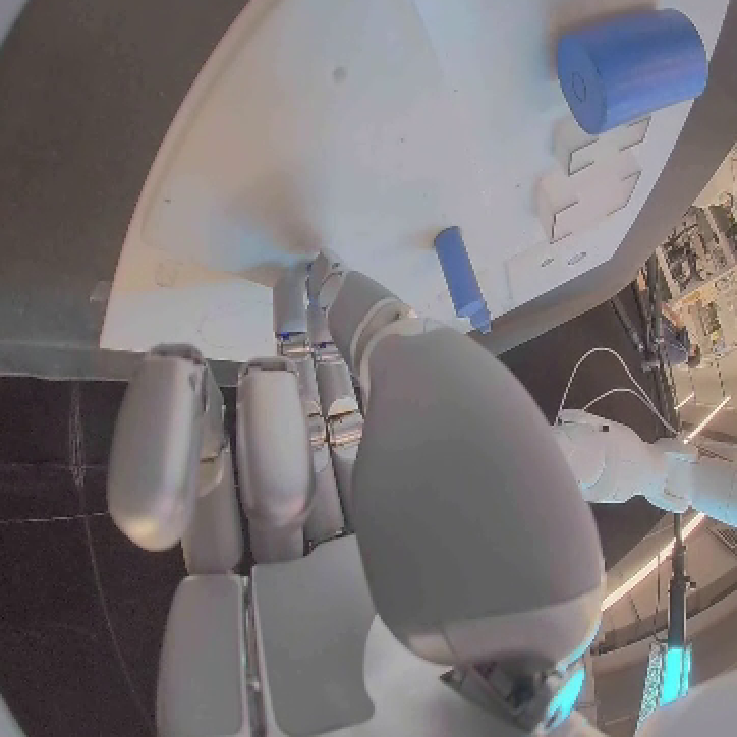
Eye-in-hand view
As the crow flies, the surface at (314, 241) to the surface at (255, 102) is 6 centimetres.
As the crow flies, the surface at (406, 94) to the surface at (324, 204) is 5 centimetres.
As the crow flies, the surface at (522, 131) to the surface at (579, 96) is 3 centimetres.
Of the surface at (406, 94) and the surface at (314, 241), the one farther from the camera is the surface at (314, 241).
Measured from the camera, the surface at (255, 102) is 6 centimetres away.
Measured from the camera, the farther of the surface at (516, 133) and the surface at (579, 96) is the surface at (516, 133).
